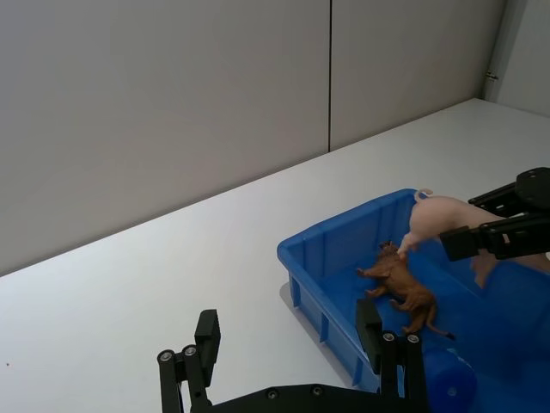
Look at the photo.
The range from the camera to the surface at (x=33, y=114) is 35.7 centimeters.
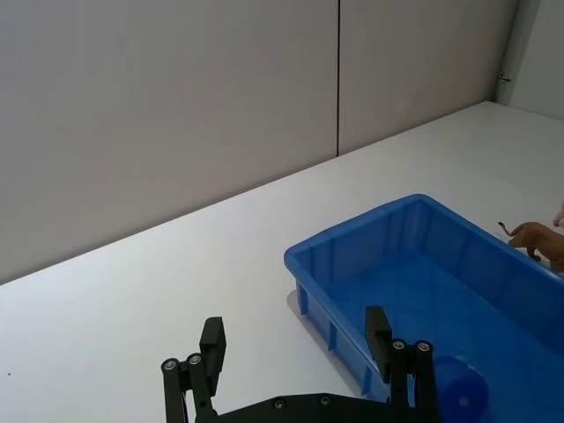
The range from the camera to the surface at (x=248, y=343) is 33.0 centimeters.
